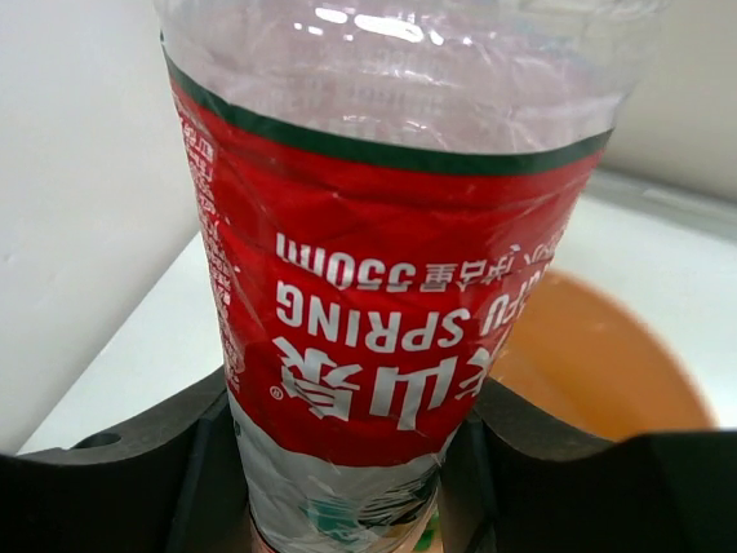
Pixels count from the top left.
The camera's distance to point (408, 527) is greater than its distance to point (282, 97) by 52 mm.
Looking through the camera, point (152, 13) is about 636 mm away.
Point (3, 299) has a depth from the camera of 624 mm.
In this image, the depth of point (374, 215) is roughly 56 mm.
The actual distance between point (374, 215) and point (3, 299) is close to 726 mm.
